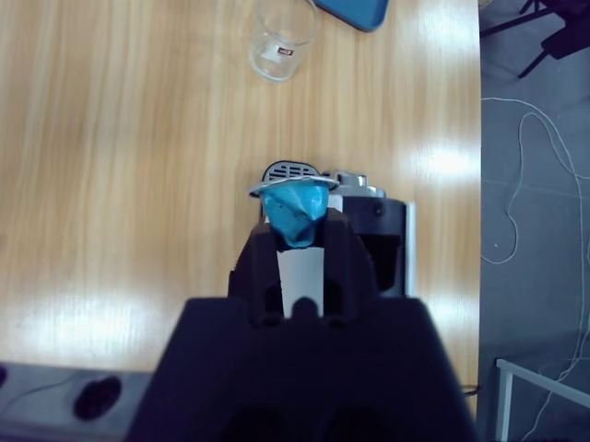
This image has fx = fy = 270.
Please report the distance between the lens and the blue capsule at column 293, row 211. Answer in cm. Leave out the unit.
11
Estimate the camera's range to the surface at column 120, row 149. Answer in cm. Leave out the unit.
31
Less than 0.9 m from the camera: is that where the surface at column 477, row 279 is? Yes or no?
Yes
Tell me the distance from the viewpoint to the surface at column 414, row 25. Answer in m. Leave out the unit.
0.46
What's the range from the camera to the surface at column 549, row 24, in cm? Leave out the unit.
180
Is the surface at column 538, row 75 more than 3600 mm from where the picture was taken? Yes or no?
No
